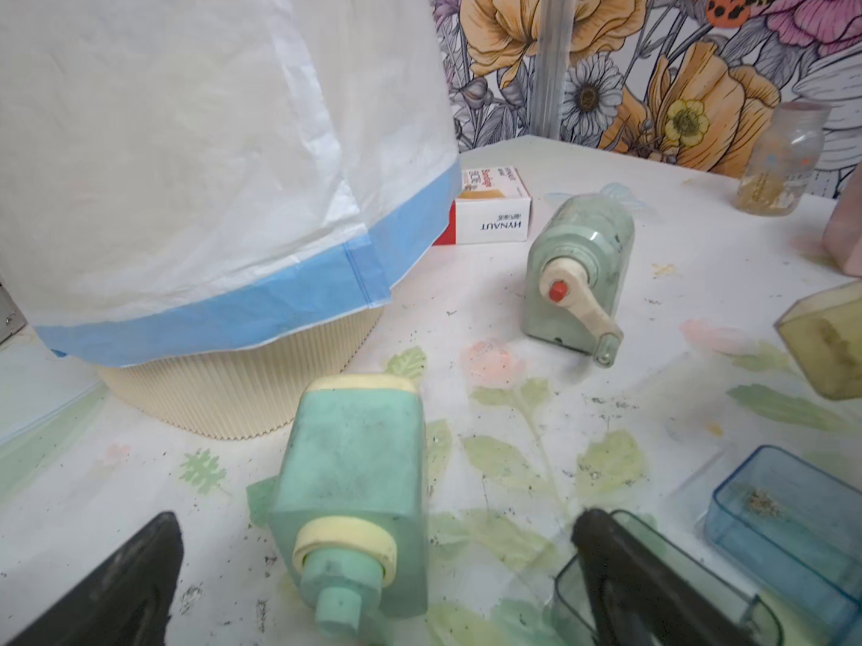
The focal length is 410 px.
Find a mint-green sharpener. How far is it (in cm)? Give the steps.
Position in the image: (346, 510)
Edges: (269, 514), (422, 510)
Apparent size = √((422 - 269)² + (514 - 510)²) = 153 px
Actual size ≈ 5.2 cm
Distance = focal length × actual size / apparent size = 410 × 5.2 / 153 = 13.9 cm
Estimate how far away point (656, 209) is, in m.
0.460
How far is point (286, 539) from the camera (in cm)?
14.3
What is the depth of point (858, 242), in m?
0.313
